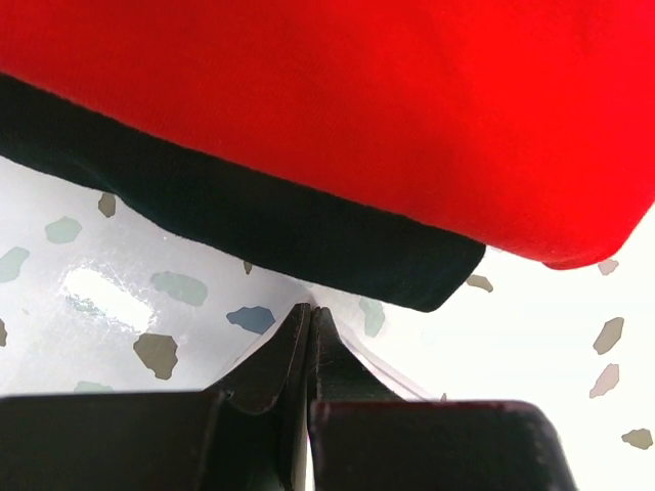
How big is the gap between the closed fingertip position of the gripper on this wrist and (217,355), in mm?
42

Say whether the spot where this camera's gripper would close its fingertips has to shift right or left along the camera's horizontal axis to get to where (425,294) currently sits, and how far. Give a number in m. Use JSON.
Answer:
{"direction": "right", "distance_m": 0.036}

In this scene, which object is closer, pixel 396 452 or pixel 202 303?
pixel 396 452

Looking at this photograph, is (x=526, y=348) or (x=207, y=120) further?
(x=526, y=348)

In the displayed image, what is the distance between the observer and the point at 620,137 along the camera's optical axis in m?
0.088

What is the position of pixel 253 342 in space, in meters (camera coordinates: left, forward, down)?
(0.032, 0.158, 0.037)

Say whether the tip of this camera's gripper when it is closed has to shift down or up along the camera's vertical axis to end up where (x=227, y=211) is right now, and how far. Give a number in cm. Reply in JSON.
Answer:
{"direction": "up", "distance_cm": 3.4}

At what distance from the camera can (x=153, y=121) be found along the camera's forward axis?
0.228 feet

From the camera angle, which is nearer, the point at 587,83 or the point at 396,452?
the point at 396,452

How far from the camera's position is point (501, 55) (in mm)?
74

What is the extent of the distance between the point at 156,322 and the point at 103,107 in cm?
10.2

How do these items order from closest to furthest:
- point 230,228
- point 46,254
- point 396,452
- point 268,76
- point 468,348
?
point 396,452
point 268,76
point 230,228
point 46,254
point 468,348

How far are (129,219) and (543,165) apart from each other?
5.26 inches

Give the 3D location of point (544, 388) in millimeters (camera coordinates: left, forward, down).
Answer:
(-99, 186, 66)

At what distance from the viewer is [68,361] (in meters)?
0.147

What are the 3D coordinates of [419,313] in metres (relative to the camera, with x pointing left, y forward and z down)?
(-0.036, 0.169, 0.027)

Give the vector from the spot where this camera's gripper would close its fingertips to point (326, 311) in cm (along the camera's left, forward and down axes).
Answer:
(-0.6, -1.0, -0.3)

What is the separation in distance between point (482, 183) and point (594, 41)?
0.114ft

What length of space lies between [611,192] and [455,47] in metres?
0.053

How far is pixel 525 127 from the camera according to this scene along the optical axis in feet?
0.263

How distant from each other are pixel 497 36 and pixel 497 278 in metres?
0.121

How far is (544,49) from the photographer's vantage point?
7.6 cm

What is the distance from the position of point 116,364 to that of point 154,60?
126 millimetres

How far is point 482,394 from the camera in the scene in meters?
0.180

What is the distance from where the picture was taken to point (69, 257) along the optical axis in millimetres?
142

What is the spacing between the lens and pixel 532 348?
0.182 metres

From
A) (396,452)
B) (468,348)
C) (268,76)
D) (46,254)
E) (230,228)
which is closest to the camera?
(396,452)
